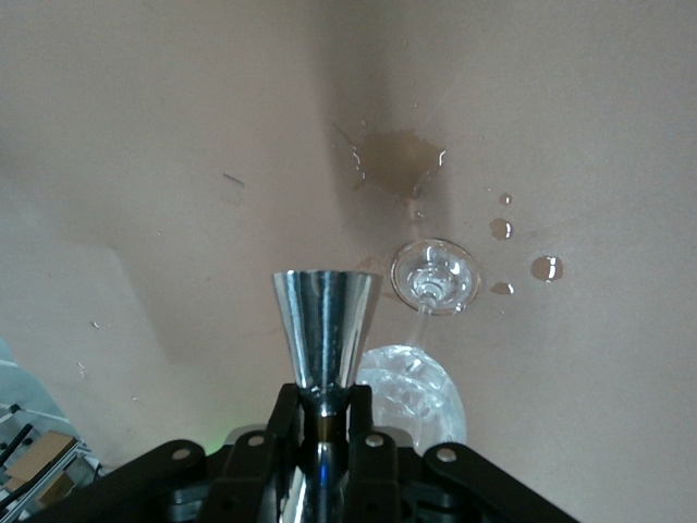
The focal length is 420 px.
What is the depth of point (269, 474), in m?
0.100
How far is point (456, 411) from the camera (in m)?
0.219
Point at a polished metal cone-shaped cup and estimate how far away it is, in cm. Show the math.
Position in the image: (328, 305)
Opposite edges: (327, 271), (327, 416)
Size in the image = 416 - 271 = 145 px
Physical size ≈ 4.8 cm
Depth = focal length * physical size / size in the image = 420 * 4.8 / 145 = 13.9 cm
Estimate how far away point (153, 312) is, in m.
0.472
